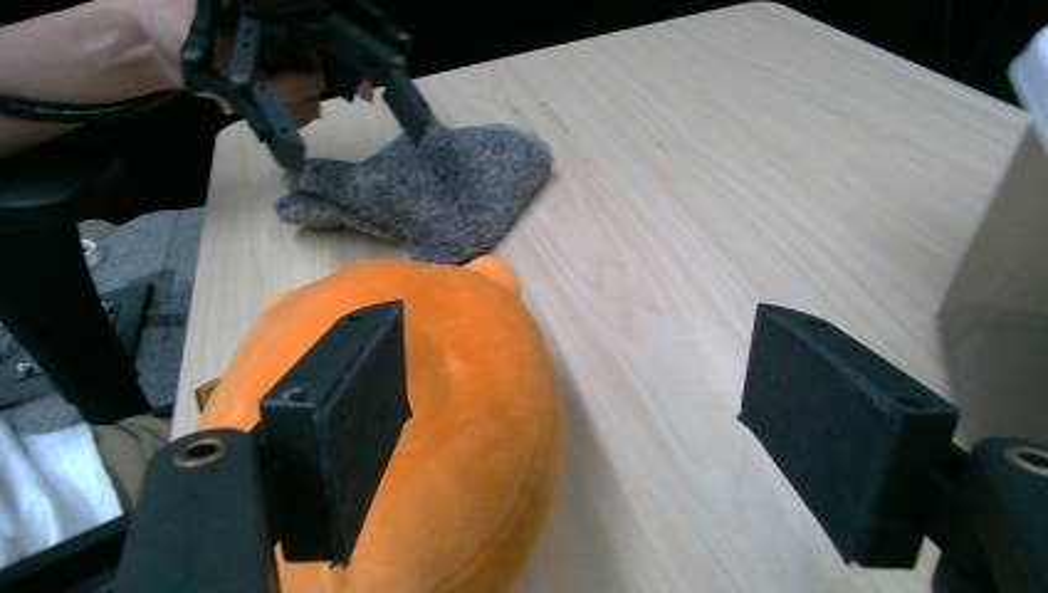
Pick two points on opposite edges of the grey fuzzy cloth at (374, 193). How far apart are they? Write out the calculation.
Actual size ≈ 16.0 cm
Endpoints: (287, 193), (535, 193)
Size in the image = 535 - 287 = 248 px
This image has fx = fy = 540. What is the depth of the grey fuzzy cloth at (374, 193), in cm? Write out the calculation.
Distance from the camera = focal length · actual size / size in the image = 540 · 16.0 / 248 = 34.8 cm
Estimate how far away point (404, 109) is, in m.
0.308
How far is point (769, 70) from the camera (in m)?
0.483
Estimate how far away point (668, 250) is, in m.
0.329
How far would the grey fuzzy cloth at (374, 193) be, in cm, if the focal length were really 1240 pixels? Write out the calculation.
Distance from the camera = focal length · actual size / size in the image = 1240 · 16.0 / 248 = 80.0 cm
